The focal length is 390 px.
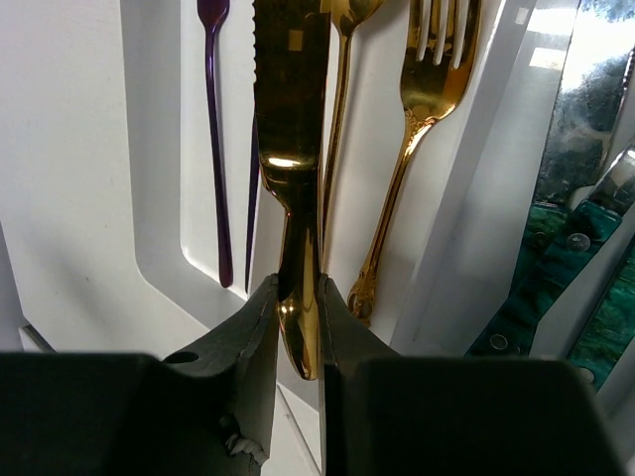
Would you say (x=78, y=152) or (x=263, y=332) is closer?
(x=263, y=332)

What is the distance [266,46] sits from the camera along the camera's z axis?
0.10 m

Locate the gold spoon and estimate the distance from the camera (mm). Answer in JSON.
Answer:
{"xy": [342, 99], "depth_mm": 164}

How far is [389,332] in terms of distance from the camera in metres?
0.19

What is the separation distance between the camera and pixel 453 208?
0.16m

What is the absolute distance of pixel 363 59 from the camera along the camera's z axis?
15.8cm

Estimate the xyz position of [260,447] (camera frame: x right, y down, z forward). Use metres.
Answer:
(-0.014, 0.049, 0.092)

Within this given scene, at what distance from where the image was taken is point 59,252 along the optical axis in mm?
450

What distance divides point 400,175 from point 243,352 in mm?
109

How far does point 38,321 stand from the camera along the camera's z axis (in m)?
0.59

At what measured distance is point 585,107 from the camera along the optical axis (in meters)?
0.12

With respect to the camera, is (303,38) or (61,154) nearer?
(303,38)

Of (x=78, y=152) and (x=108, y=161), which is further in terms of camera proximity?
(x=78, y=152)

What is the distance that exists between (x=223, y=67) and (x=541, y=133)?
0.16 metres

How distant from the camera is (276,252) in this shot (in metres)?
0.20

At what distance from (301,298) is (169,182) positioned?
160mm

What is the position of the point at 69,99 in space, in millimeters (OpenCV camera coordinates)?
(-211, -123, 328)

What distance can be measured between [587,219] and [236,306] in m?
0.20

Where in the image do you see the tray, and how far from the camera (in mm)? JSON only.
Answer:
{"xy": [149, 149], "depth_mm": 235}
